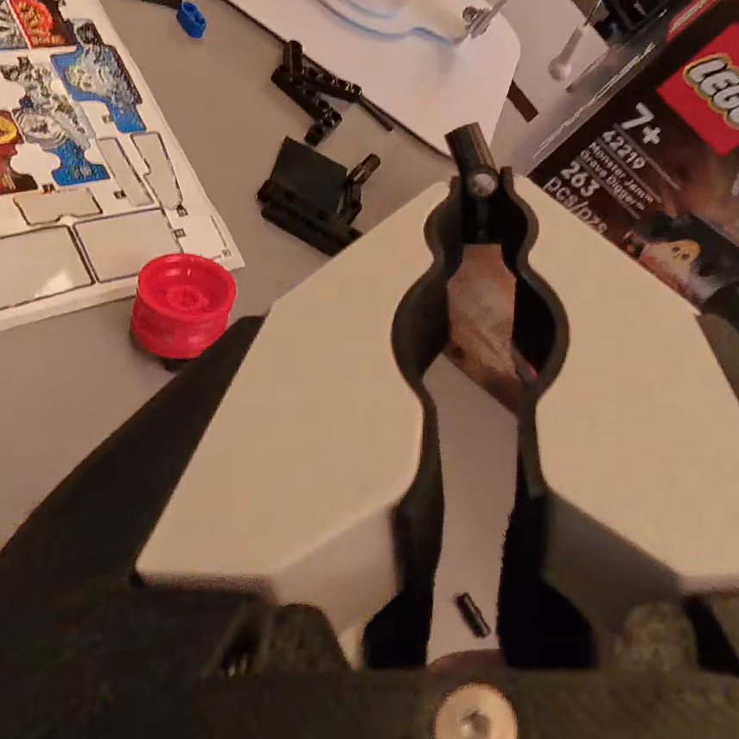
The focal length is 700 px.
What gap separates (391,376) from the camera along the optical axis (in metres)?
0.086

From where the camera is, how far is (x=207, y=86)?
30.9cm

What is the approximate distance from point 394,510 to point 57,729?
0.030 meters

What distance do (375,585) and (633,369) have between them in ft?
0.126

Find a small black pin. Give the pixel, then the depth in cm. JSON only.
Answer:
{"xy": [475, 151], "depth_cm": 13.7}

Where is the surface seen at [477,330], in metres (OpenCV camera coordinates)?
(0.048, -0.019, 0.292)

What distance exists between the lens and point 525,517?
80mm

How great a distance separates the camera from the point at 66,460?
0.764 ft

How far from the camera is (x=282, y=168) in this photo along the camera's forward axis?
1.011 ft

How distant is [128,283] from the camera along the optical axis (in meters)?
0.261

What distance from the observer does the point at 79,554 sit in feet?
0.243

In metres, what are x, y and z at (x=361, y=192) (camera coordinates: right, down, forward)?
(-0.001, -0.088, 0.330)

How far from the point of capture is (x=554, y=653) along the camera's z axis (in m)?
0.254
